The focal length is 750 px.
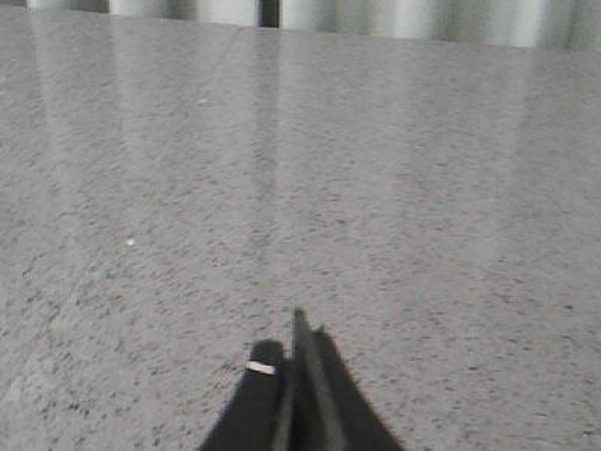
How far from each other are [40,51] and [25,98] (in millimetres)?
110

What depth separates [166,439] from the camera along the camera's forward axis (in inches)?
11.20

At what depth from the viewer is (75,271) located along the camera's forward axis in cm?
36.9

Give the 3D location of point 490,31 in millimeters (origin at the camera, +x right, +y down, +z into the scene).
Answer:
(189, -193, 745)

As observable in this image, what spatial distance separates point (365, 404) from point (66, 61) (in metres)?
0.596

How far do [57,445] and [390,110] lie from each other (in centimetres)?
37.5

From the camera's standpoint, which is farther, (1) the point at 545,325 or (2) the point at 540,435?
(1) the point at 545,325

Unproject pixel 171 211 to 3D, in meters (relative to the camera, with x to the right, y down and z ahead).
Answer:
(-0.074, -0.008, 0.424)

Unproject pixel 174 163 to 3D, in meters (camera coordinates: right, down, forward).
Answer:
(-0.081, -0.039, 0.475)

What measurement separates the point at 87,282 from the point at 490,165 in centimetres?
27.5

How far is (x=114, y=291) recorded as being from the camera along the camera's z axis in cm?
35.7

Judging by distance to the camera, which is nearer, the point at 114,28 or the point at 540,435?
the point at 540,435

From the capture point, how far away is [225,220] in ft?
1.379

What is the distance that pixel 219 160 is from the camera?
1.586 feet

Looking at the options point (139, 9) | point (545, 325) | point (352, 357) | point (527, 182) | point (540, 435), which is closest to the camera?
point (540, 435)

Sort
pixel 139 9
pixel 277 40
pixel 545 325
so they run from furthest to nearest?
1. pixel 139 9
2. pixel 277 40
3. pixel 545 325

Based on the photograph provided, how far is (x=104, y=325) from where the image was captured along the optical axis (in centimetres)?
33.7

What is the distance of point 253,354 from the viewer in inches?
4.27

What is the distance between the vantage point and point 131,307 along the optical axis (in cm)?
34.8

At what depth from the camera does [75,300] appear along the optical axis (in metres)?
0.350

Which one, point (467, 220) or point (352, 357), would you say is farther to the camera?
point (467, 220)
